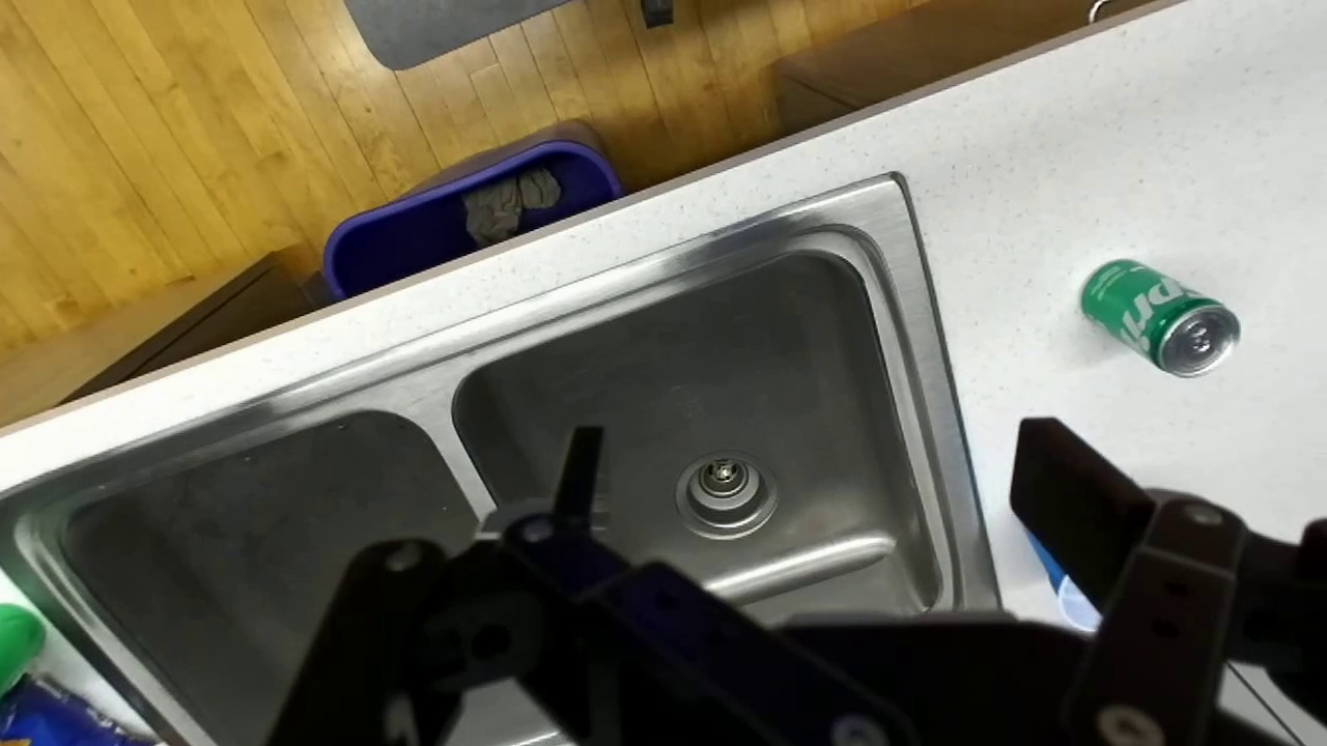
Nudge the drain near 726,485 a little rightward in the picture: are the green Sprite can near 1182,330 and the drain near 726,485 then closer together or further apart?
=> closer together
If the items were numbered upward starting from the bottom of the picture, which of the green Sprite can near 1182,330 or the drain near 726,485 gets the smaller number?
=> the drain
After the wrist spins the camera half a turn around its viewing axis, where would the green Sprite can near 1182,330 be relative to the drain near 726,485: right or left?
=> left
